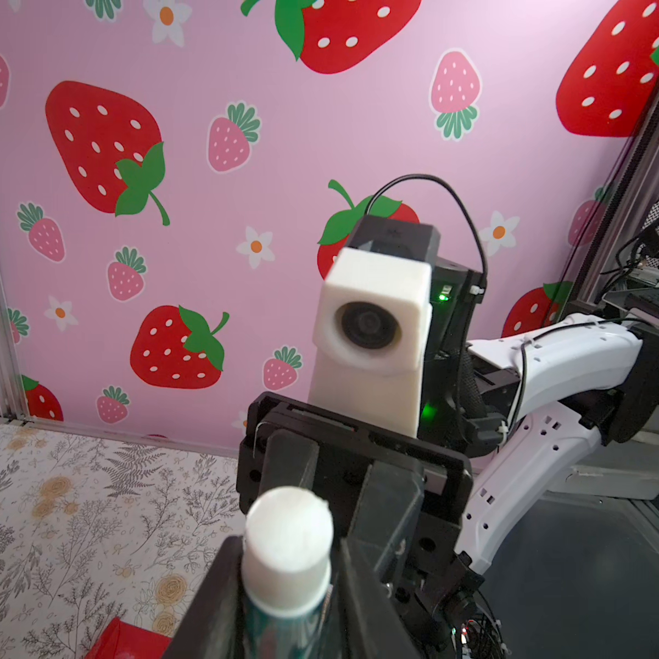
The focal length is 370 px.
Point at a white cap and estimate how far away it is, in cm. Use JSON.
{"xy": [288, 520], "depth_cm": 7.1}
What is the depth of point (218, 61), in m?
0.49
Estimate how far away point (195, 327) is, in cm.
65.0
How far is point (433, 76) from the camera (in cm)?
48.2
